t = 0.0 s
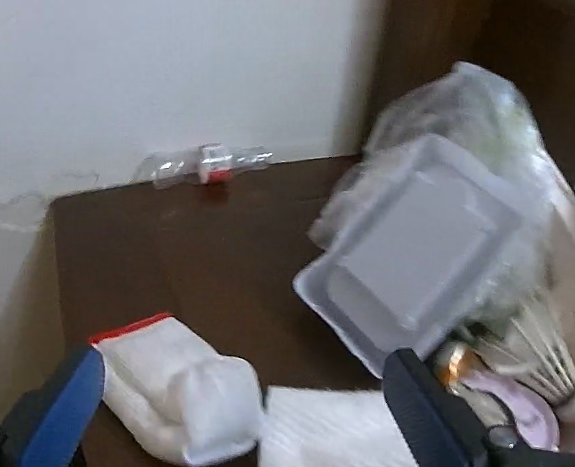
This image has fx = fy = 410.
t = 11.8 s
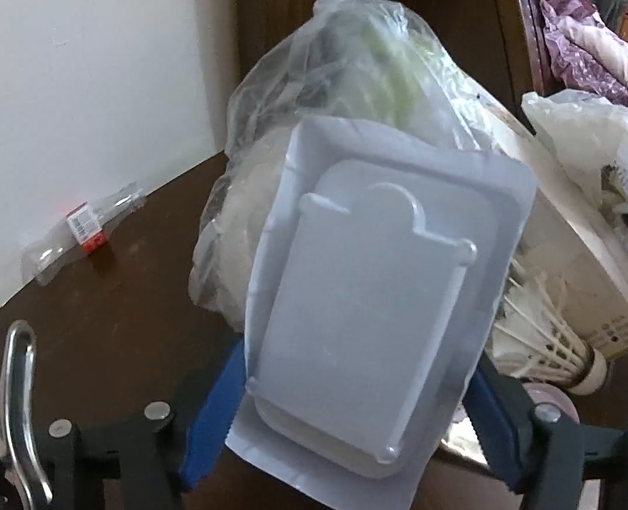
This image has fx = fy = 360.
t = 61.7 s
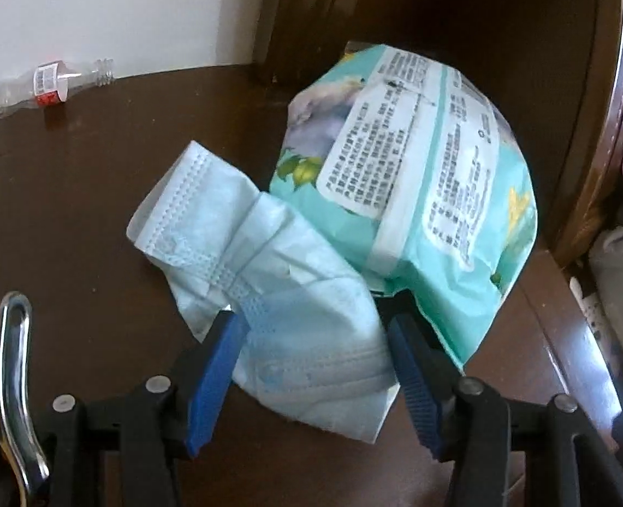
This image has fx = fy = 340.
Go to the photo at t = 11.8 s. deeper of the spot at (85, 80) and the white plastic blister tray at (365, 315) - The spot at (85, 80)
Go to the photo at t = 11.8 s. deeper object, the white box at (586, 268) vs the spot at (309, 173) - The white box at (586, 268)
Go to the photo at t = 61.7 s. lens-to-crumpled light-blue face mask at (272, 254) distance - 109 mm
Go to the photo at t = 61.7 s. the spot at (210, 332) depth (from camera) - 97 mm
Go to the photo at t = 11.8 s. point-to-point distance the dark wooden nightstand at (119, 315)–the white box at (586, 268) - 245 mm
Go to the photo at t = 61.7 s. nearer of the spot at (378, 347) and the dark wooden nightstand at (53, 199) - The spot at (378, 347)
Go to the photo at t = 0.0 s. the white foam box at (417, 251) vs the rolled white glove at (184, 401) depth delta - 54 mm
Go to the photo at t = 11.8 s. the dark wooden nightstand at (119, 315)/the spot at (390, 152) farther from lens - The dark wooden nightstand at (119, 315)
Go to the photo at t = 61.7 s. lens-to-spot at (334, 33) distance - 201 mm
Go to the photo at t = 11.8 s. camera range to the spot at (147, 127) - 225 mm
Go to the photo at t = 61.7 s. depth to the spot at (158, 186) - 111 mm
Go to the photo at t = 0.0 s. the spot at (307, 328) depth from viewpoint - 222 mm
